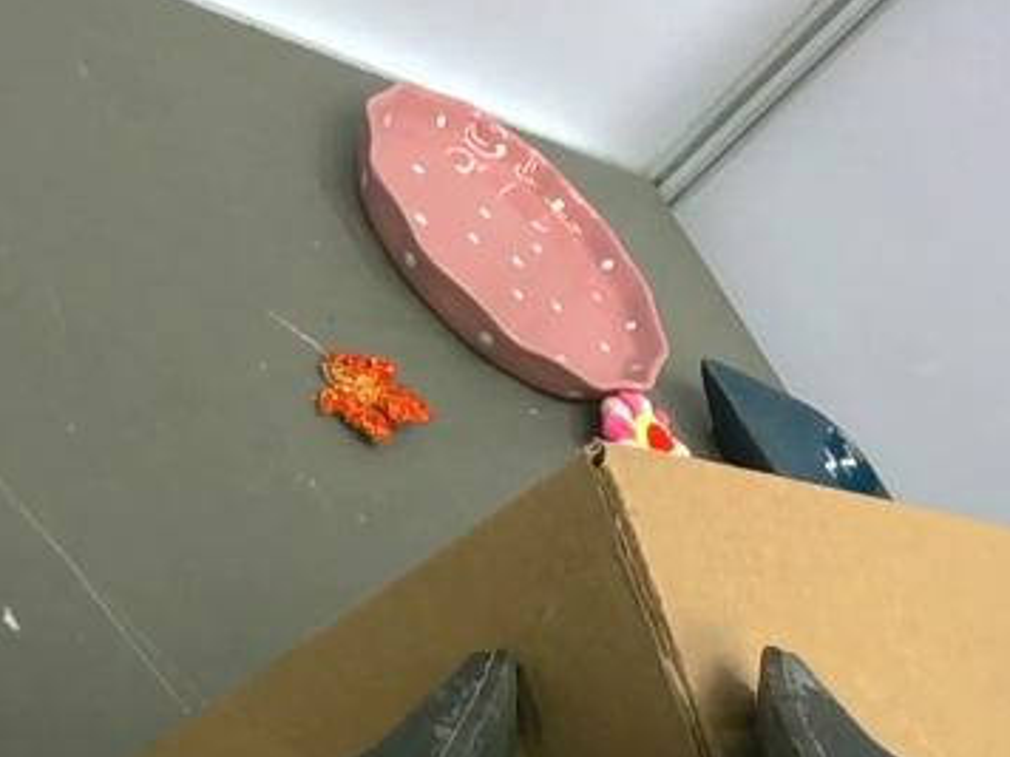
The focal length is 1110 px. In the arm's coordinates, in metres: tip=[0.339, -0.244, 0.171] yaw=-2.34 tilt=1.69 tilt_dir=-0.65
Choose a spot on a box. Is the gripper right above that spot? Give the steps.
Box: pixel (639, 579)
Where the gripper would land: (631, 680)
Error right in the image: about -0.011 m
Error up in the image: about 0.002 m
Image right, in the arm's axes = (cos(yaw), sin(yaw)) = (cos(-2.34), sin(-2.34)) = (-0.696, -0.718)
Image up, in the arm's axes = (-sin(yaw), cos(yaw)) = (0.718, -0.696)
Move = error right * image right + error up * image up = -0.011 * (-0.696, -0.718) + 0.002 * (0.718, -0.696) = (0.009, 0.007) m
Target = tip + move = (0.339, -0.244) + (0.009, 0.007) = (0.348, -0.237) m
Distance to move = sqrt(0.009^2 + 0.007^2) = 0.011 m
Lined up (within 0.02 m)? 0.011 < 0.02, so yes
